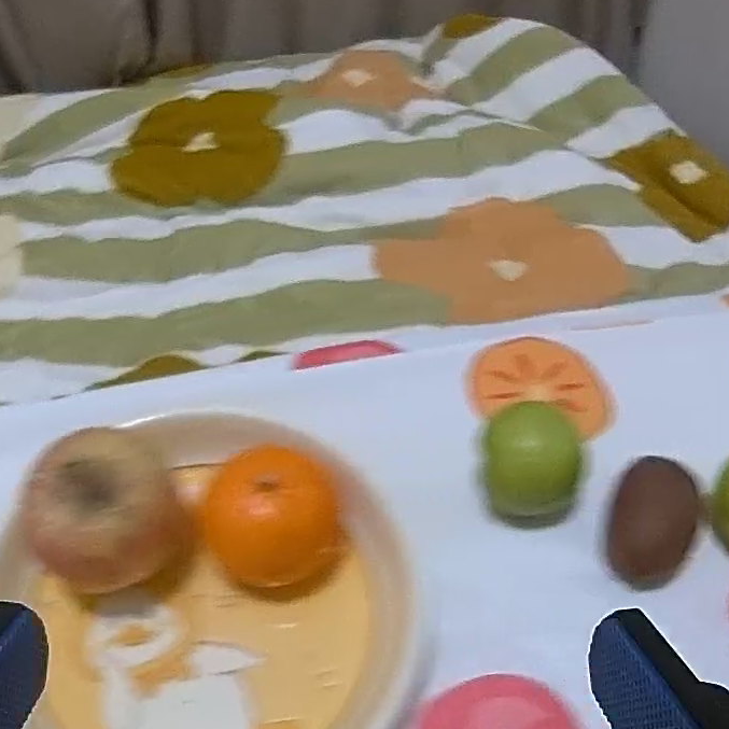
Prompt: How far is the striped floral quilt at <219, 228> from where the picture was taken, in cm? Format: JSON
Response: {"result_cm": 77.3}

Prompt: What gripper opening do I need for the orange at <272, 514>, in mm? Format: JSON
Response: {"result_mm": 60}

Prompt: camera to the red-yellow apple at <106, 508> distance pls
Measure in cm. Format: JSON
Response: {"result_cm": 25.4}

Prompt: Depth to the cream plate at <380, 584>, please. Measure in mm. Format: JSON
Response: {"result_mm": 281}

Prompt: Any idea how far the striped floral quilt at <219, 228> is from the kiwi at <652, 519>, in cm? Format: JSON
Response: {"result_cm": 63.5}

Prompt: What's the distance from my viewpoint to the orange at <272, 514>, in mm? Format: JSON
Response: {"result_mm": 262}

